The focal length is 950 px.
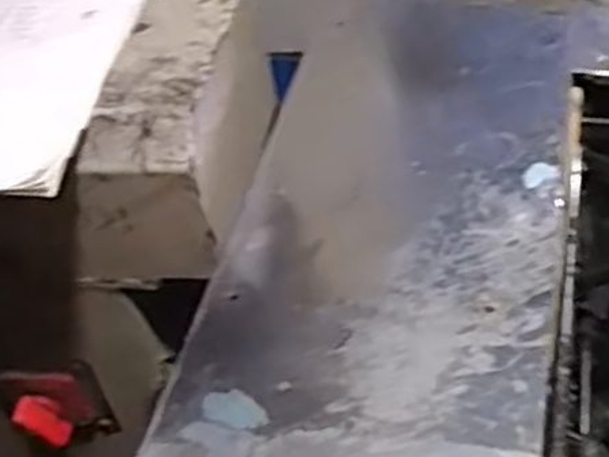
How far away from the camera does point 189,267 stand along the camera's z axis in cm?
64.3

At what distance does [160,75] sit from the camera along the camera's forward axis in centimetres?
61.5

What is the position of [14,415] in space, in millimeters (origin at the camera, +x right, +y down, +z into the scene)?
(-215, 141, 742)

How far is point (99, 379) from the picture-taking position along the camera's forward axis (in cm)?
73.7

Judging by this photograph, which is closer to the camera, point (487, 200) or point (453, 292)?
point (453, 292)

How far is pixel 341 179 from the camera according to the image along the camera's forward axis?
627 mm

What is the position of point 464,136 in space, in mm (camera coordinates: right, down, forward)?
(110, -63, 645)

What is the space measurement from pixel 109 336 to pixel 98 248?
0.333ft

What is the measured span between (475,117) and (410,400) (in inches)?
9.69

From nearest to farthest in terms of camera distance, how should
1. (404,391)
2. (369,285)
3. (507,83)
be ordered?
(404,391) < (369,285) < (507,83)

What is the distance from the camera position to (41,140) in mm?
568

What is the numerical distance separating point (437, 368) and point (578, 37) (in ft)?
1.123

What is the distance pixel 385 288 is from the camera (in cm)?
55.0

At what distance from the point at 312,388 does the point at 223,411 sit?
0.160 feet

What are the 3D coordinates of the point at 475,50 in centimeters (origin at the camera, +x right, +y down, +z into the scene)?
(13.0, -13.5, 71.4)

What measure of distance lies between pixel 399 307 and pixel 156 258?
0.183 m

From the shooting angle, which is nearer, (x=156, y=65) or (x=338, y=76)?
(x=156, y=65)

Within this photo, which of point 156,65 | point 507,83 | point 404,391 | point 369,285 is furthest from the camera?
point 507,83

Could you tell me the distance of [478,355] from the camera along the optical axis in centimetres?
50.5

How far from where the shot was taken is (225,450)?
1.623 feet

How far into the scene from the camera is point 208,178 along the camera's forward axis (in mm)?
613

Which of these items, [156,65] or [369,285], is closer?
[369,285]

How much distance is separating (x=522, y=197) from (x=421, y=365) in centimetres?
14.7
